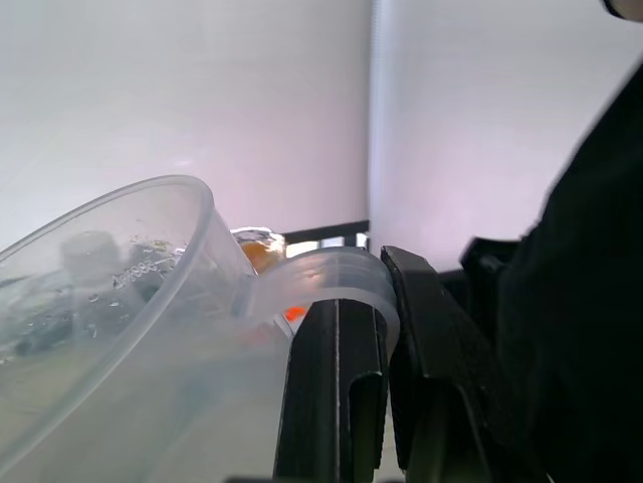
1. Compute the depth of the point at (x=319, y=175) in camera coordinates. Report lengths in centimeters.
It's roughly 91.5 centimeters from the lens.
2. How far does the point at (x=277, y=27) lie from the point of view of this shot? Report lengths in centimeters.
I'd estimate 79.1 centimeters.
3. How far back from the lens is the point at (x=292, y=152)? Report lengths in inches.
Roughly 34.4 inches from the viewpoint.
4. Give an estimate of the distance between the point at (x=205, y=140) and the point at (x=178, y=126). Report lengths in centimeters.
About 5.9 centimeters, straight-line.
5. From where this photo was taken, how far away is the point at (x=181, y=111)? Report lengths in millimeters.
793 millimeters.
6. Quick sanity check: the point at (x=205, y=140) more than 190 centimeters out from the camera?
no
